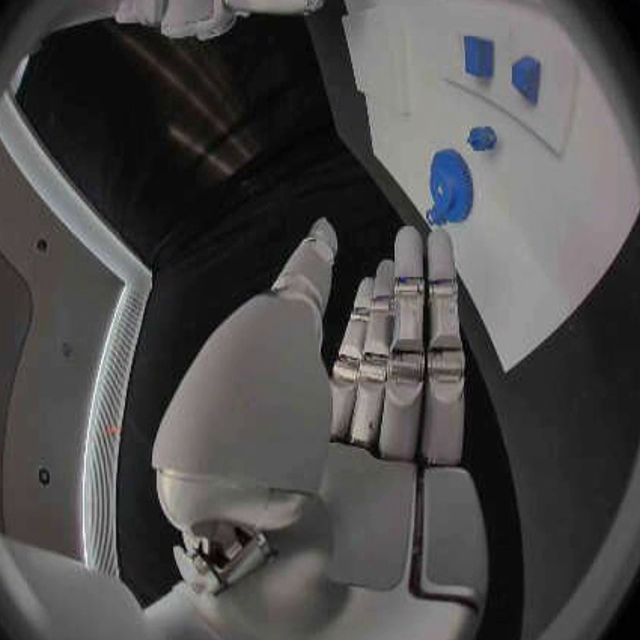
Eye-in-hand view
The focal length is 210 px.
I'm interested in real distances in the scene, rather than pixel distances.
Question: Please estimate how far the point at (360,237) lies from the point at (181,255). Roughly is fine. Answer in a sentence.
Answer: The point at (181,255) lies at a distance from the point at (360,237) of about 44 inches.

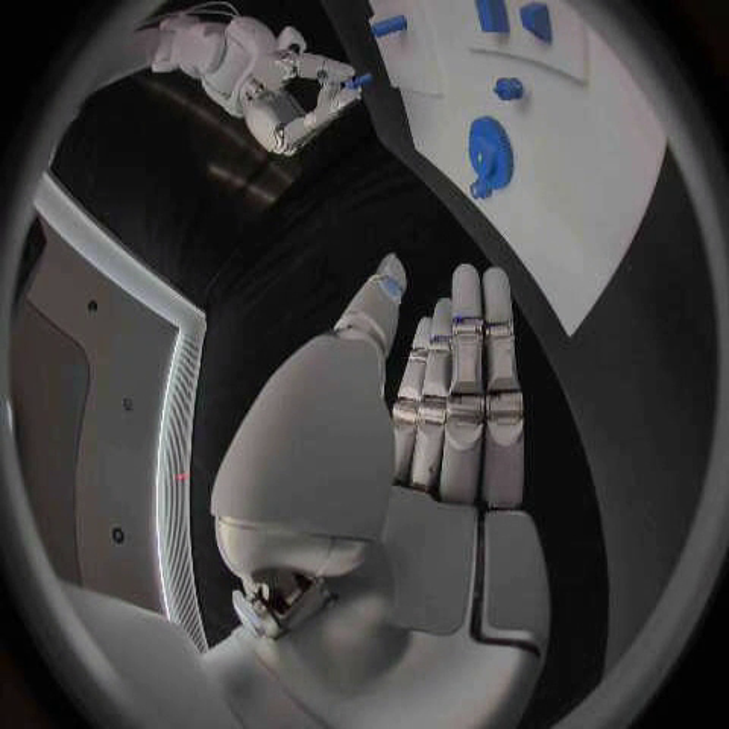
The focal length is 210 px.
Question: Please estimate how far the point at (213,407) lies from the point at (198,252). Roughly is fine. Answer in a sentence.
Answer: The point at (198,252) lies at a distance from the point at (213,407) of about 31 inches.

